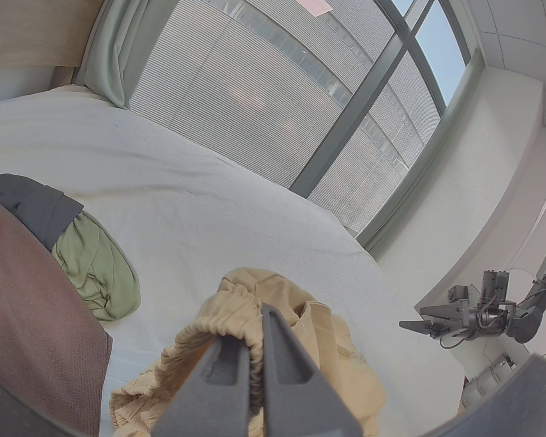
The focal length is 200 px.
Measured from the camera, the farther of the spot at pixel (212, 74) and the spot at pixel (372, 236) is the spot at pixel (372, 236).
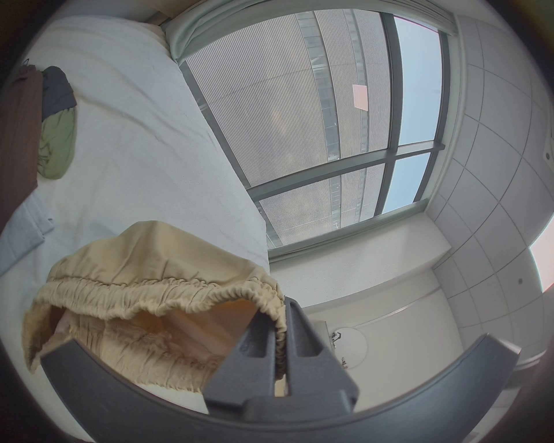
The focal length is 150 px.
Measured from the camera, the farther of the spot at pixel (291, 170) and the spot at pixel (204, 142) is the spot at pixel (291, 170).
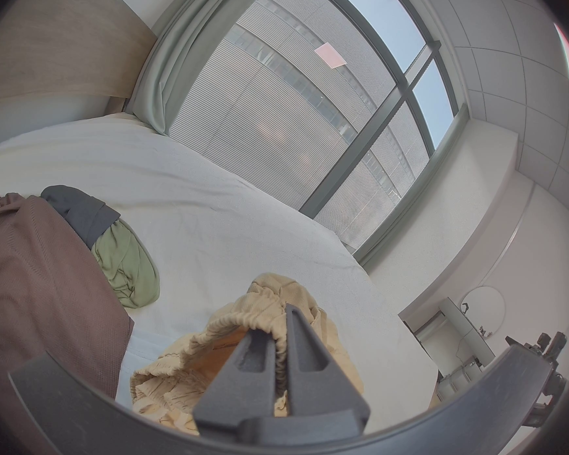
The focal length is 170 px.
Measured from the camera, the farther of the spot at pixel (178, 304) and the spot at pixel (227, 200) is the spot at pixel (227, 200).
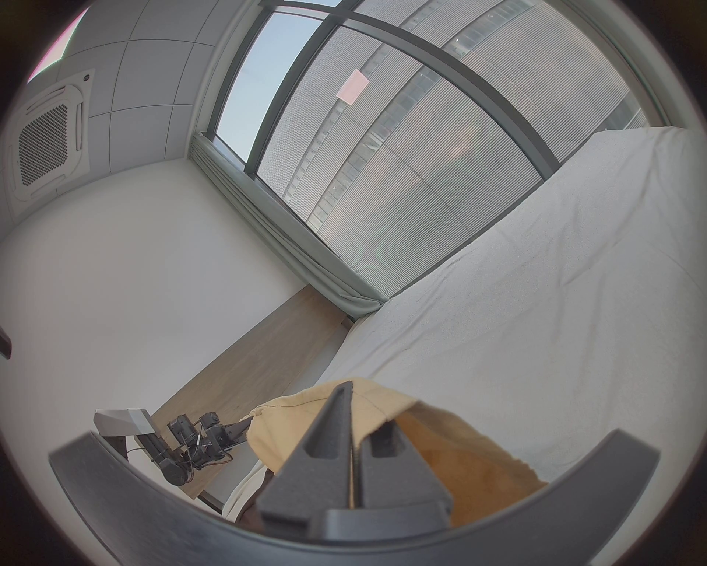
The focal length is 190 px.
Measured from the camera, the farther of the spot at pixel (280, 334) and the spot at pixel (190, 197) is the spot at pixel (190, 197).
